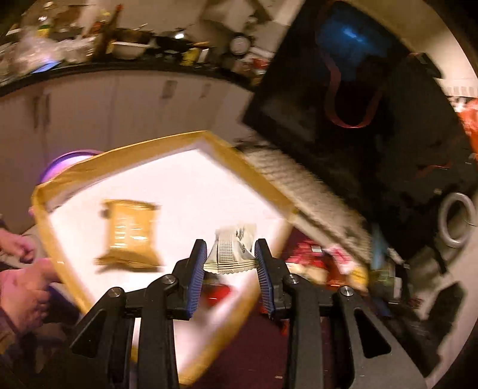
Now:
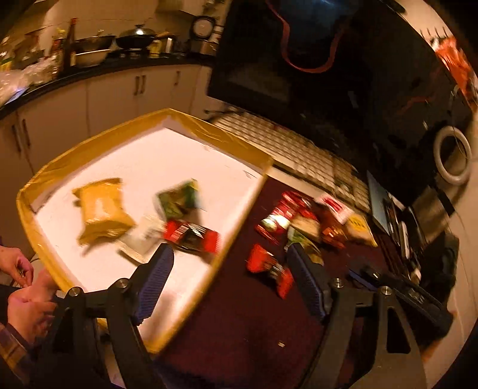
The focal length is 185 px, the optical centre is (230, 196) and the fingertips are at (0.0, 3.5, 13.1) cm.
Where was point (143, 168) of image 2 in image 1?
[171, 193]
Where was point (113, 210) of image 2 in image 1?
[140, 240]
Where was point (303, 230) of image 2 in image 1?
[312, 277]
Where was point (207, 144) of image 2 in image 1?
[234, 177]
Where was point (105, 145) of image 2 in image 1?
[135, 158]
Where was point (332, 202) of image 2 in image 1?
[341, 253]
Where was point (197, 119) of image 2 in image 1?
[230, 150]
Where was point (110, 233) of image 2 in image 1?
[132, 264]
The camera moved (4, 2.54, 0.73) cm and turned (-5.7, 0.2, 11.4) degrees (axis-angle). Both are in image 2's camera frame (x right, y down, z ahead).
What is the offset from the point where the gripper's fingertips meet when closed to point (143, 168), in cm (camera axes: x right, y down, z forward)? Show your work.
Same point in image 1: (171, 193)
Lens distortion: too large to triangulate
Depth by eye ≈ 24.7 cm
Right of the camera ≈ -12.7 cm
Down from the camera ≈ -4.1 cm
From the fingertips = (right, down, depth) − fingertips = (-12.7, -4.1, 24.7) − (0.0, 3.5, 13.1) = (-12.7, -7.6, 11.6) cm
If I closed now, would that point be between the fingertips? no
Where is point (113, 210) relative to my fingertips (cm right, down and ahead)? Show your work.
Same point in image 1: (140, 240)
Lens distortion: too large to triangulate
Depth by eye ≈ 15.8 cm
Right of the camera ≈ -11.7 cm
Down from the camera ≈ 1.4 cm
From the fingertips = (right, down, depth) − fingertips = (-11.7, 1.4, 15.8) − (0.0, 3.5, 13.1) = (-11.7, -2.1, 2.7) cm
If I closed now, would that point be between the fingertips? no
